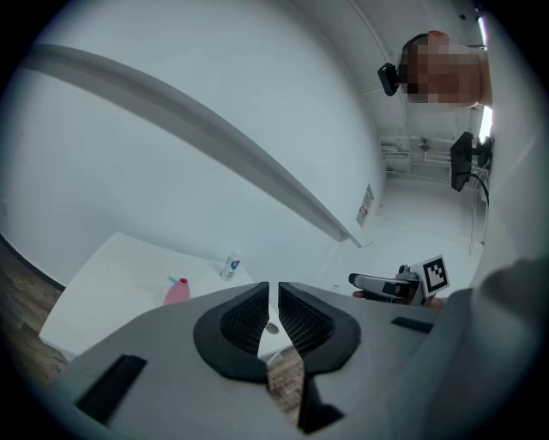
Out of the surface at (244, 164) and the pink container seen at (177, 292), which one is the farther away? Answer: the surface at (244, 164)
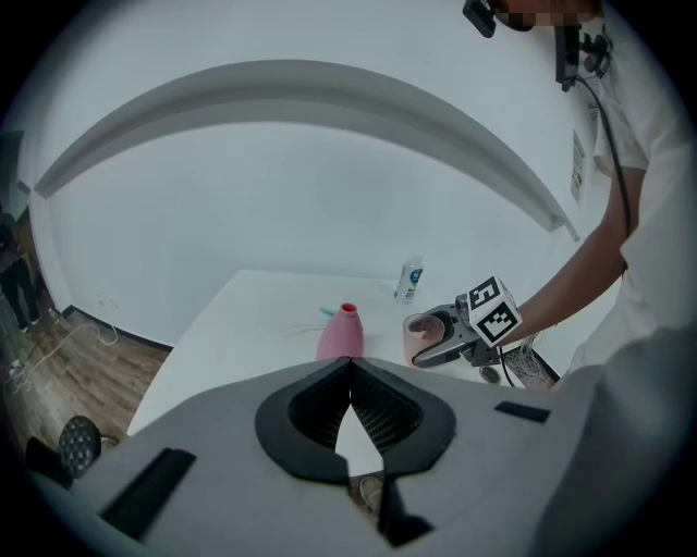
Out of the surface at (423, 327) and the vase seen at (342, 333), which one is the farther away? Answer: the surface at (423, 327)
